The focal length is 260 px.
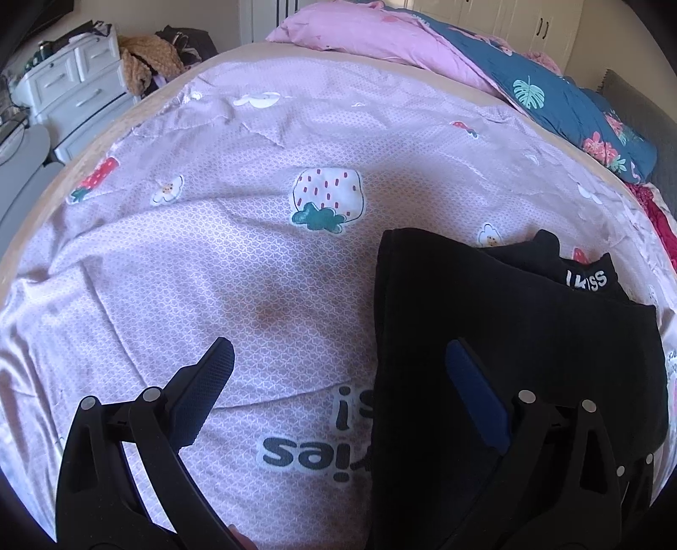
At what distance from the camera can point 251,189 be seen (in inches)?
7.42

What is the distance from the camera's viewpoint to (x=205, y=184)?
0.19m

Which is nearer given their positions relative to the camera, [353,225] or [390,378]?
[390,378]

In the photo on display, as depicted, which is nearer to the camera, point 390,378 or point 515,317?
point 390,378

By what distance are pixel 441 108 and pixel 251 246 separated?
37.3 cm

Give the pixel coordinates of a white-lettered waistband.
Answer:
(587, 280)

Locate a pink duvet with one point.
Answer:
[381,37]

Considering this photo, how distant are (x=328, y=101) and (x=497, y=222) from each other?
259mm

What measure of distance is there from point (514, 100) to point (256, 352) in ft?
3.02

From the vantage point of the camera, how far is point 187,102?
30.3 centimetres

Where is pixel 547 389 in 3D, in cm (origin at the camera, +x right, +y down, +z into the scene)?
(13.8, 7.9, 11.6)

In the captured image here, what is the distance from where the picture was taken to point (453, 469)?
0.09 meters

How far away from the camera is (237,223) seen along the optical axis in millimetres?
156

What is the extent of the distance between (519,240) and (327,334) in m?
0.20

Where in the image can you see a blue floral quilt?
[562, 97]

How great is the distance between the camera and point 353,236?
17.6cm

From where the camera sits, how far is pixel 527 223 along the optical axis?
21.8 centimetres

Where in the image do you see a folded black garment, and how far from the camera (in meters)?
(516, 338), 0.133 meters

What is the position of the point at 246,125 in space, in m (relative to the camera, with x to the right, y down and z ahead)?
(-0.105, -0.165, 0.253)

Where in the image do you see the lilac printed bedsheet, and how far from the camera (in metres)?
[211,254], 0.155 metres

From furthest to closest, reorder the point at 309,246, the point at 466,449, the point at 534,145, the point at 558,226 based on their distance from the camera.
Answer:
the point at 534,145 > the point at 558,226 > the point at 309,246 > the point at 466,449

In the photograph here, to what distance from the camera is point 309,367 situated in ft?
0.43
